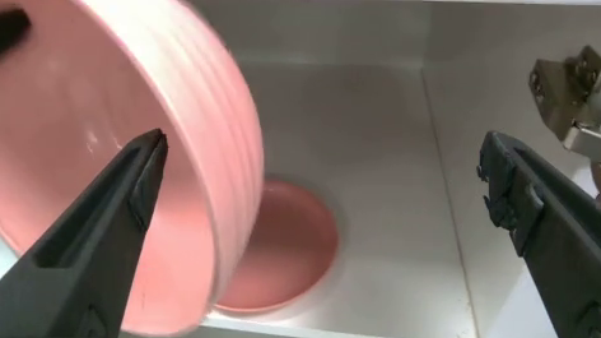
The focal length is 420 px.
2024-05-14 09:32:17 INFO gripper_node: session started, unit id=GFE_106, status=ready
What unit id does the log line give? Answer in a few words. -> GFE_106
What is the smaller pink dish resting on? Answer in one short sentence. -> It is resting on a white surface inside what looks like a cabinet.
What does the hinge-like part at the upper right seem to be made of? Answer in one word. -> Metal
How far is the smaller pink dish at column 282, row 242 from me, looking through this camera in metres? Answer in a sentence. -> The depth is 0.424 meters.
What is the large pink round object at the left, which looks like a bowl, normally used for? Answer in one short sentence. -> A bowl is normally used for holding food.
